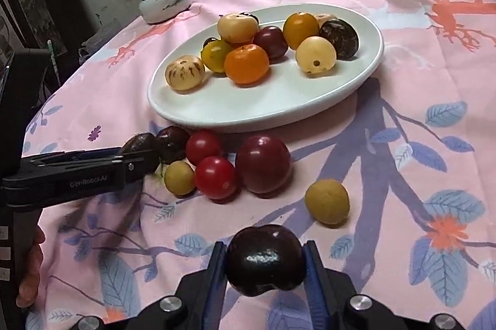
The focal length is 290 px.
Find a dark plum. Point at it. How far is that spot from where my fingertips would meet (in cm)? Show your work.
Where the fingertips would meet: at (269, 256), depth ≈ 12.9 cm
Dark plum: at (263, 259), depth ≈ 10.5 cm
Forward = object depth − fingertip depth = 10.5 − 12.9 = -2.4 cm
Right of the fingertips ≈ -0.2 cm
Down from the fingertips ≈ -0.6 cm
Distance = √(forward² + right² + down²) = √((-2.4)² + (-0.2)² + (-0.6)²) = 2.5 cm
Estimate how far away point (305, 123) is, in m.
0.235
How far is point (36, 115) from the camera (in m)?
0.430
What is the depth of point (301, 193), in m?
0.194
